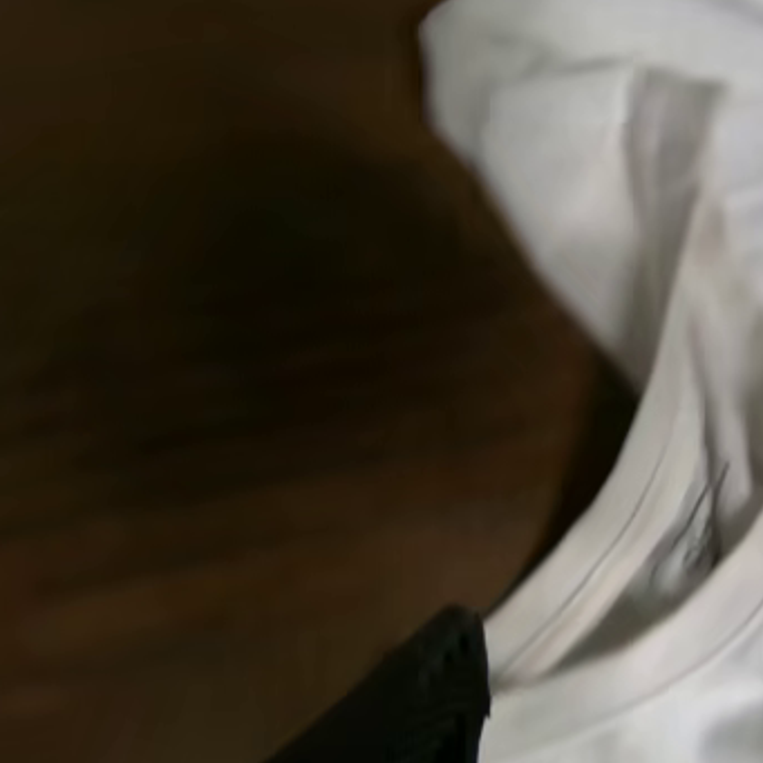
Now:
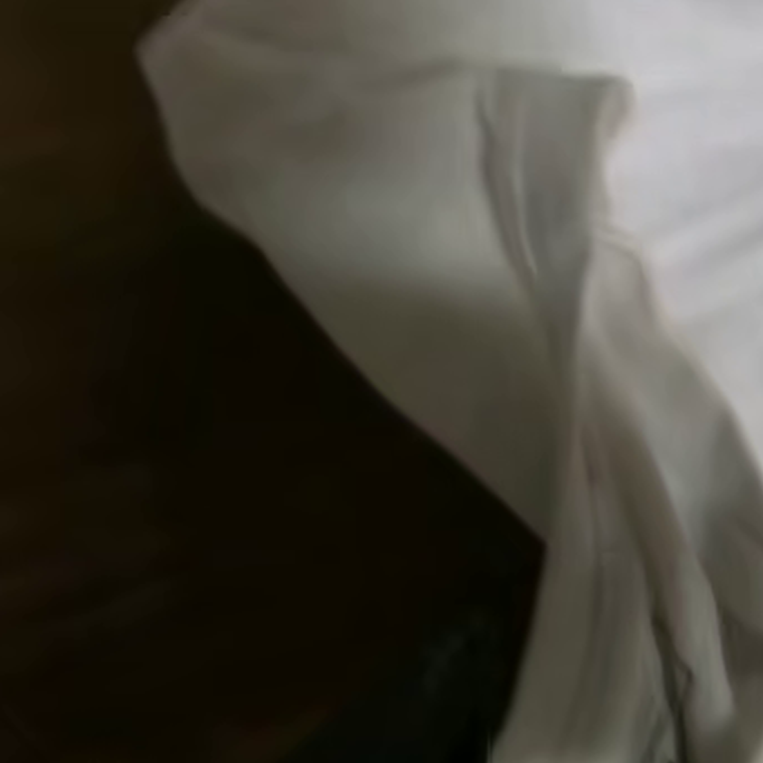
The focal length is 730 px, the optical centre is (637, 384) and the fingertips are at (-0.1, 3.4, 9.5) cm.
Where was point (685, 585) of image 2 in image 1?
[727, 417]
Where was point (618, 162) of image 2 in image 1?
[718, 139]
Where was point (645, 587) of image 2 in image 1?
[702, 415]
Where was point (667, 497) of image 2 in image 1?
[721, 364]
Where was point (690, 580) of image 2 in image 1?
[730, 414]
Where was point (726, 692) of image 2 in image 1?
[746, 484]
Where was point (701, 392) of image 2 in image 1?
[747, 300]
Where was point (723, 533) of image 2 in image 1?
[752, 393]
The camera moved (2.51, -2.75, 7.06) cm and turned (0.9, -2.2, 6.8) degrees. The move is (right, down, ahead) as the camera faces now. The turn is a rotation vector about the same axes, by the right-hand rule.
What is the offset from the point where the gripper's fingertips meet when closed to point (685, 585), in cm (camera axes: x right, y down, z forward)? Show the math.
Match in image 1: (727, 417)
Lens distortion: small
Corrected for the turn = (727, 417) rotated by (-0.9, 2.2, -6.8) degrees = (760, 416)
Parallax in y = 416 - 585 = -169 px
Pixels from centre = 416 - 384 = 32 px
Depth = (focal length * move down - pixels from centre * move ahead) / parallax = (730 * (-2.75) - 32 * 7.06) / (-169) = (-2007.5 - 225.92) / (-169) = -2233.42 / (-169) = 13.2 cm
Right of the camera = (x - centre x) * depth / focal length = (685 - 637) * 13.2 / 730 = 0.9 cm
Down from the camera = (y - centre y) * depth / focal length = (585 - 384) * 13.2 / 730 = 3.6 cm
Offset = (right, down, depth) - fingertips = (0.9, 3.6, 13.2) - (-0.1, 3.4, 9.5) = (1.0, 0.2, 3.7) cm
Between the fingers? no
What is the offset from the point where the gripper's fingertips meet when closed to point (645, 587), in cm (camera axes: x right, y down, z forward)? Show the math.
Match in image 1: (702, 415)
Lens distortion: small
Corrected for the turn = (702, 415) rotated by (-0.9, 2.2, -6.8) degrees = (734, 417)
Parallax in y = 417 - 587 = -170 px
Pixels from centre = 417 - 384 = 33 px
Depth = (focal length * move down - pixels from centre * move ahead) / parallax = (730 * (-2.75) - 33 * 7.06) / (-170) = (-2007.5 - 232.98) / (-170) = -2240.48 / (-170) = 13.2 cm
Right of the camera = (x - centre x) * depth / focal length = (645 - 637) * 13.2 / 730 = 0.1 cm
Down from the camera = (y - centre y) * depth / focal length = (587 - 384) * 13.2 / 730 = 3.7 cm
Offset = (right, down, depth) - fingertips = (0.1, 3.7, 13.2) - (-0.1, 3.4, 9.5) = (0.2, 0.3, 3.7) cm
Between the fingers? no
